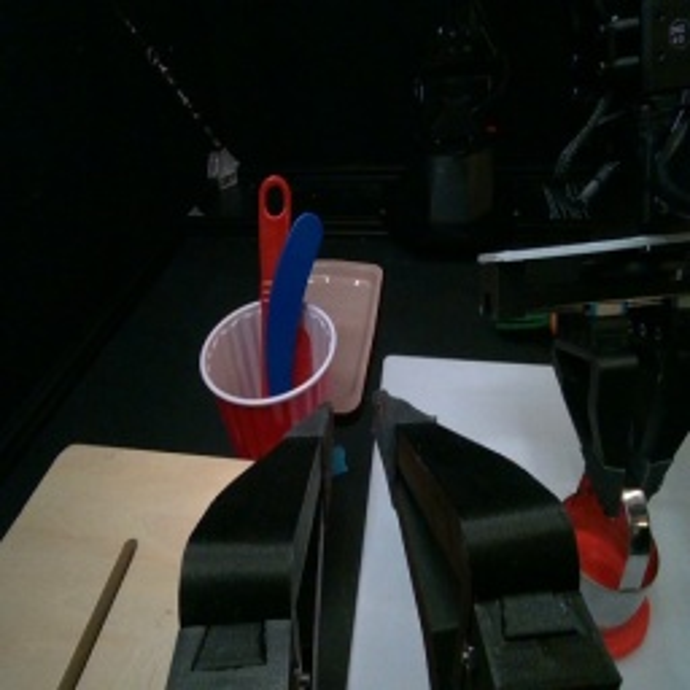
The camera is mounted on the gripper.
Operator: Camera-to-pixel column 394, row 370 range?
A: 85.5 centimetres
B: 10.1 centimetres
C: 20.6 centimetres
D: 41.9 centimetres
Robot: D
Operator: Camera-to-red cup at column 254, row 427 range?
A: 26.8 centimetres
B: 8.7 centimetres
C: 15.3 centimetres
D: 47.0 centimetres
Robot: A
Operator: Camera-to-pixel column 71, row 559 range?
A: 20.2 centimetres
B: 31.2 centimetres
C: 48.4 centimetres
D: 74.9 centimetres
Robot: A
